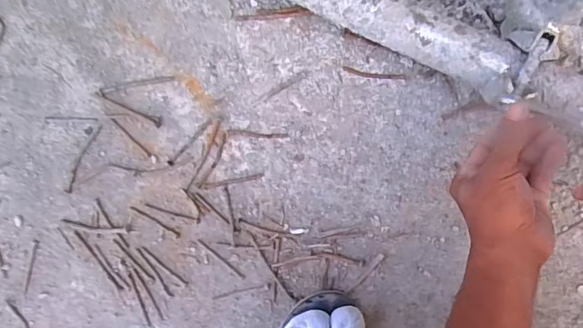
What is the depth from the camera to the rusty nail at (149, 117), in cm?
56.6
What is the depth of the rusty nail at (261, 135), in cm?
54.0
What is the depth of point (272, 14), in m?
0.533
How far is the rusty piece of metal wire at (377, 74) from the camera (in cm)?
51.0
